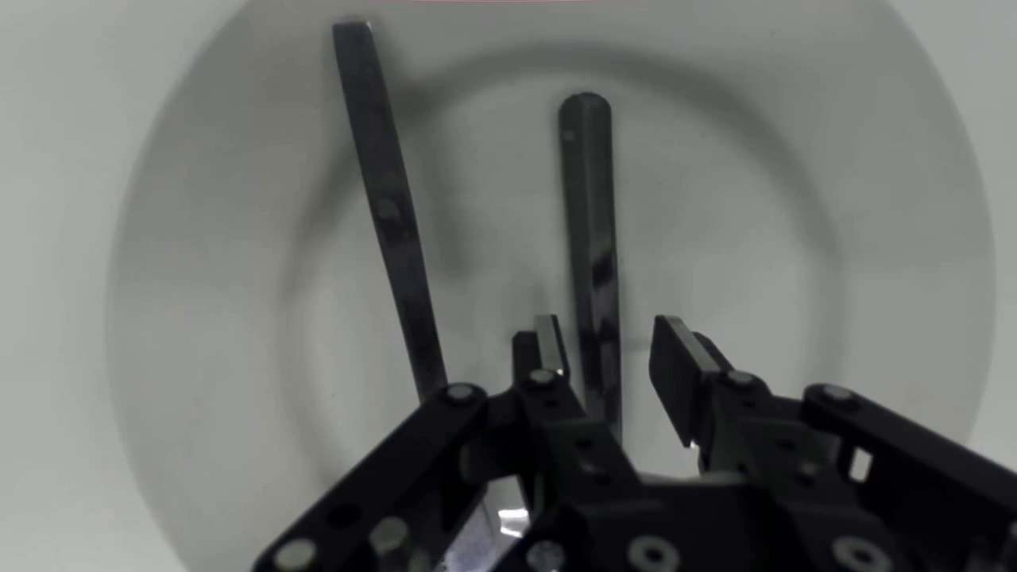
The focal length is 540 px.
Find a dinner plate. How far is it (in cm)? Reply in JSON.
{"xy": [806, 231], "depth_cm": 17.9}
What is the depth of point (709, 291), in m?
0.181
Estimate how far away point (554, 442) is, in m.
0.095
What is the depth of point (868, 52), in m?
0.161
